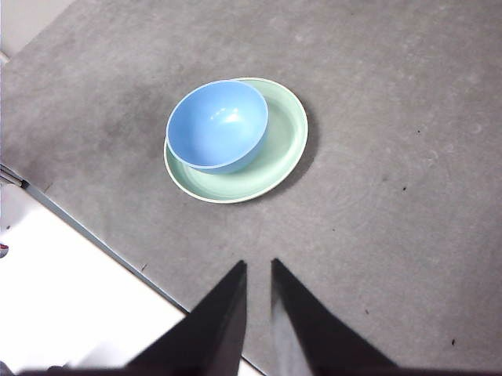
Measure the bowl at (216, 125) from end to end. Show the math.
Physical span ≈ 12.9 cm
Edge pixels: (166, 126), (266, 126)
Span in the image = 266 − 166 = 100 px
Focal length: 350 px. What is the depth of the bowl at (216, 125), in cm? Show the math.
Depth = focal length × physical span ÷ span in the image = 350 × 12.9 ÷ 100 = 45.1 cm
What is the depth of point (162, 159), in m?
0.51
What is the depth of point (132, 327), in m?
0.41
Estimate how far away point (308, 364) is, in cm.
6.9
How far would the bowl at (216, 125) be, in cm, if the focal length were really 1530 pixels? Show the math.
Depth = focal length × physical span ÷ span in the image = 1530 × 12.9 ÷ 100 = 197.4 cm
